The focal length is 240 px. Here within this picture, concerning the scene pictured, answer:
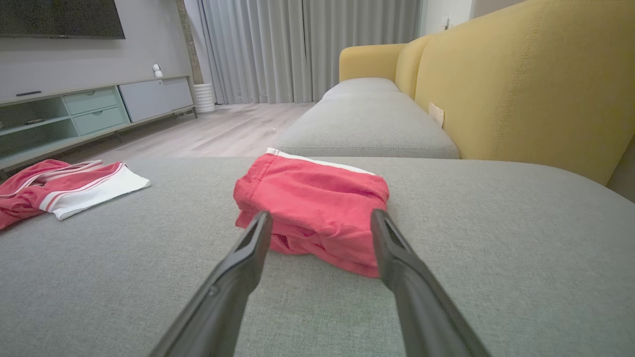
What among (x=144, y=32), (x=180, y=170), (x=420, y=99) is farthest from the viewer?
(x=144, y=32)

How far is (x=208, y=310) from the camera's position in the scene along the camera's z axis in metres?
0.06

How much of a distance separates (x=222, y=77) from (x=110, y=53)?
175.4 centimetres

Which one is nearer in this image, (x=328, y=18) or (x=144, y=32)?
(x=144, y=32)

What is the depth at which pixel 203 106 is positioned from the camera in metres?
3.30

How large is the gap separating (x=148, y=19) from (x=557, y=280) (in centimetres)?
386.2

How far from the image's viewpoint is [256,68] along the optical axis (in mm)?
3736

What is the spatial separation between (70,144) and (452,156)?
2423mm

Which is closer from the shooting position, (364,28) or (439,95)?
(439,95)

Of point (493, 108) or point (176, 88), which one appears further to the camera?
point (176, 88)

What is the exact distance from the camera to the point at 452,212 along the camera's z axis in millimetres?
295

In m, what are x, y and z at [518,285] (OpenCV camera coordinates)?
(0.172, 0.076, 0.204)

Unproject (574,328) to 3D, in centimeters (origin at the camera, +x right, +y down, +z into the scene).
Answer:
(19.2, 9.8, 17.1)

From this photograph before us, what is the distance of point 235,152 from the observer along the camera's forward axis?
180.3 cm

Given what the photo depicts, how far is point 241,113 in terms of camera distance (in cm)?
319.4

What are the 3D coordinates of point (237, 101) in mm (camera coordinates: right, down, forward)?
(-1331, -1613, 4048)

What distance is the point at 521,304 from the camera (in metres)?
0.19

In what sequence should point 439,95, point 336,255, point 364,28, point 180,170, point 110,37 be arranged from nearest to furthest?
1. point 336,255
2. point 180,170
3. point 439,95
4. point 110,37
5. point 364,28

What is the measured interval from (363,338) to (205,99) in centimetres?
375.6

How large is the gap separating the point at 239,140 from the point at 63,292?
2.01 m

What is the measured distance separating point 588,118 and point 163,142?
2.59m

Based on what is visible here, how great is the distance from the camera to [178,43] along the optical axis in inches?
123.27

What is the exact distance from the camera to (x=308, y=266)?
23.4cm
